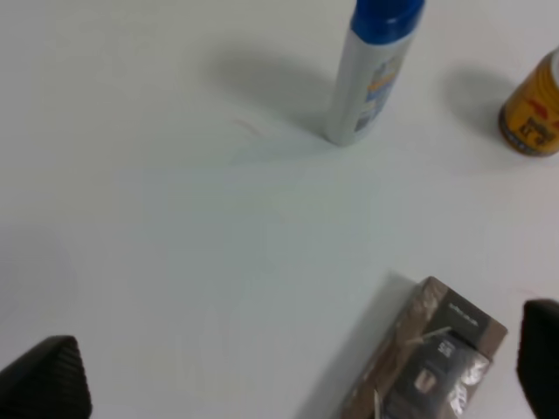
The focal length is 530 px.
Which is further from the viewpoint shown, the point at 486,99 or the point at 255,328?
the point at 486,99

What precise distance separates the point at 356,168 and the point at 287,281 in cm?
12.4

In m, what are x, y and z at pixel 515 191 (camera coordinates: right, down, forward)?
(0.215, -0.013, 0.485)

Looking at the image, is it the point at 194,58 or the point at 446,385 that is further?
the point at 194,58

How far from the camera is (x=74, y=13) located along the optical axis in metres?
0.520

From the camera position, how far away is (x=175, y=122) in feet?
1.596

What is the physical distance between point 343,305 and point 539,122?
0.227m

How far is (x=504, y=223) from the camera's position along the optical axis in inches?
18.63

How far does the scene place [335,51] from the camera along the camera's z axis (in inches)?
20.71

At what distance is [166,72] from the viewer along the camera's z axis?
504mm

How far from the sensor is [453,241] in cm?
46.4

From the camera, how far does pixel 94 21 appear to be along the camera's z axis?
518 millimetres

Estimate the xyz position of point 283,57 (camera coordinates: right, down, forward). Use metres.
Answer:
(0.005, -0.145, 0.519)

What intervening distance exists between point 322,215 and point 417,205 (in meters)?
0.085

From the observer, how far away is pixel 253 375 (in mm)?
413

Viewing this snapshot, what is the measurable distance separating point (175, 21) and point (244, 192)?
0.193 meters

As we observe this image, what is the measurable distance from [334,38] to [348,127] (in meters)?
0.127

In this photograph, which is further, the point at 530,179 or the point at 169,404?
the point at 530,179

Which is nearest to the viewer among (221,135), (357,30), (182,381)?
(357,30)

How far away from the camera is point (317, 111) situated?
0.501 metres

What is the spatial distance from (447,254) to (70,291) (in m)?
0.314

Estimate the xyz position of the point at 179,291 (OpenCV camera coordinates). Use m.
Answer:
(-0.081, 0.069, 0.432)

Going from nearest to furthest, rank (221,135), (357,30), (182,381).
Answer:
(357,30), (182,381), (221,135)
